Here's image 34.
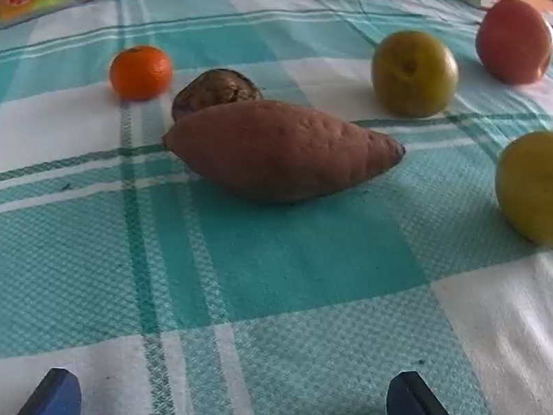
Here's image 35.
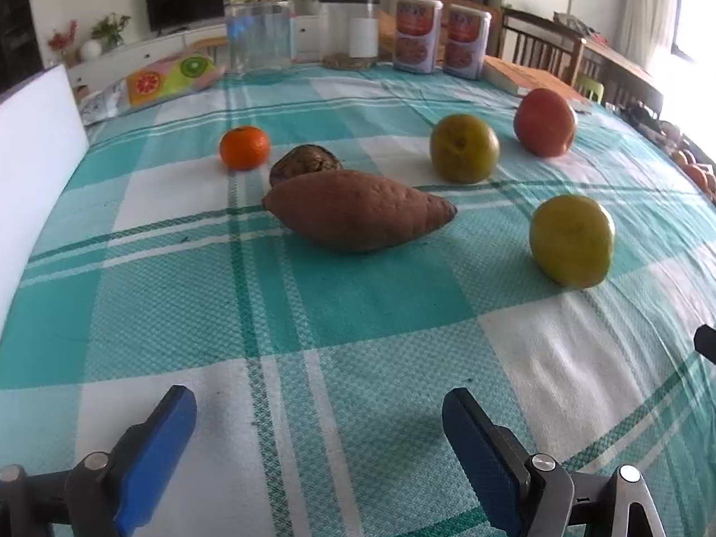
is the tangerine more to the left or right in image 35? left
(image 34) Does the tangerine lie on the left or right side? left
